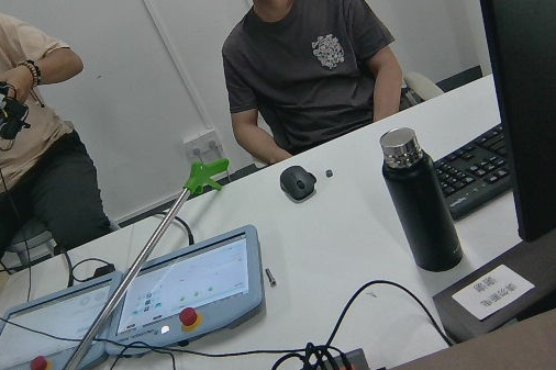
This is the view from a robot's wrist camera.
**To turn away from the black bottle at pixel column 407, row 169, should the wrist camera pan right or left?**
left

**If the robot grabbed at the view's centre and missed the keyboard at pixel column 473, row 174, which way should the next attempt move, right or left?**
right

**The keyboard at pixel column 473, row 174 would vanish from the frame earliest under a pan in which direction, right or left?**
left

